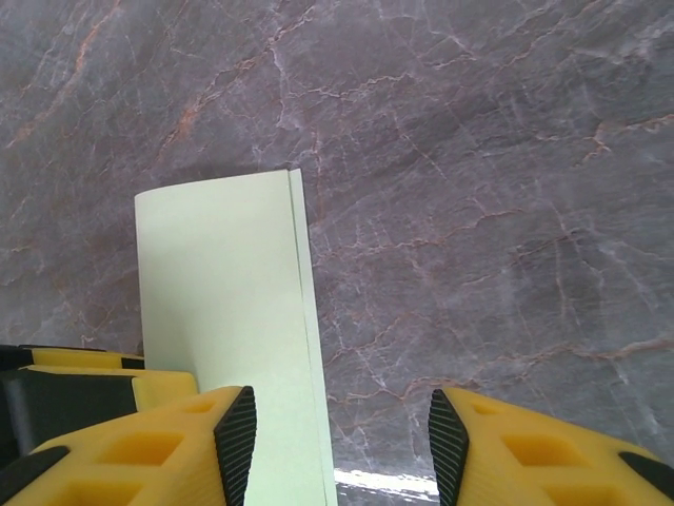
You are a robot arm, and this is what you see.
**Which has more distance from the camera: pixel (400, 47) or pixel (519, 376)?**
Pixel (400, 47) is more distant.

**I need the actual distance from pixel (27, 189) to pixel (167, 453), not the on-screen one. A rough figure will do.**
Around 30 centimetres, point to point.

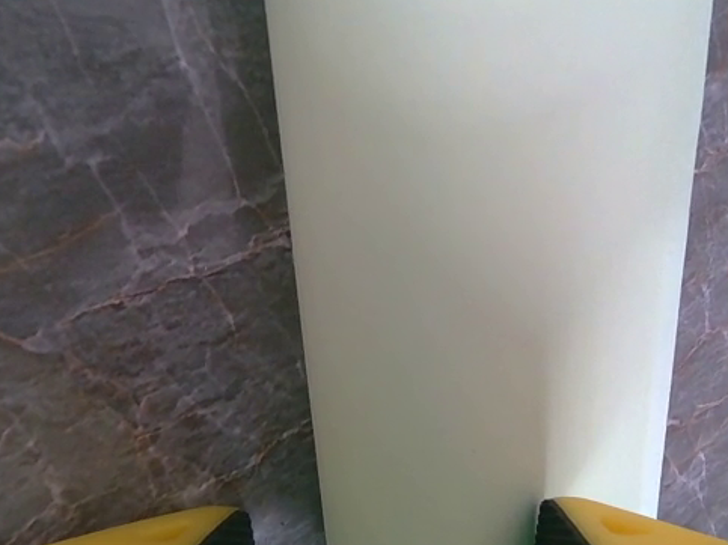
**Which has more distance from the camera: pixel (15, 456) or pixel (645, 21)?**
Pixel (645, 21) is more distant.

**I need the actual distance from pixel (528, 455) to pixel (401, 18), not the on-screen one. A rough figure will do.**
Around 7 centimetres, point to point.

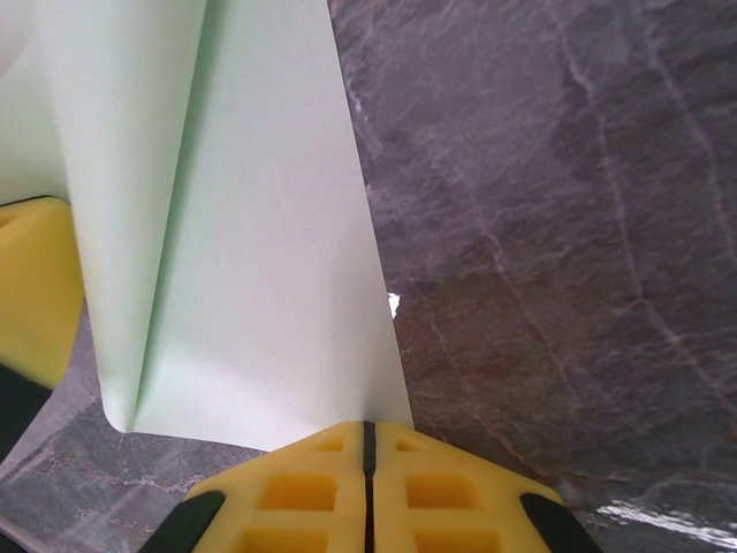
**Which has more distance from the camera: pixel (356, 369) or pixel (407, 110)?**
Pixel (356, 369) is more distant.

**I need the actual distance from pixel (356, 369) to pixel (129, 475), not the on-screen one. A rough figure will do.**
Around 13 centimetres, point to point.

